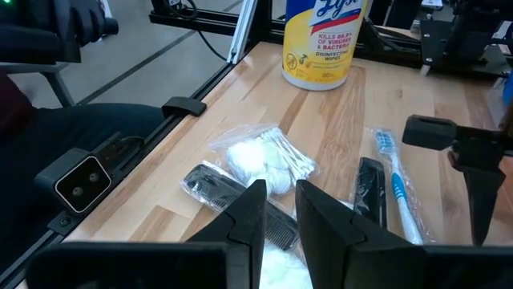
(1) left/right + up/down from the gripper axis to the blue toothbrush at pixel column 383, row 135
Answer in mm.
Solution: 145 right, 44 down
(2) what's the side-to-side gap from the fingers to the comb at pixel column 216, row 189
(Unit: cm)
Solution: 4.9 left
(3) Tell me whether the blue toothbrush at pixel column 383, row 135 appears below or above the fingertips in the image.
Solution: above
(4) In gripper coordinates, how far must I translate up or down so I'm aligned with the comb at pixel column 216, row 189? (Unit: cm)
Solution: 7.1 down
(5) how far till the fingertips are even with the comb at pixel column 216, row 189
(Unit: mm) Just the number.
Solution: 125
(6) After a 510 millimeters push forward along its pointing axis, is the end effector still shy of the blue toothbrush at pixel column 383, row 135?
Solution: no
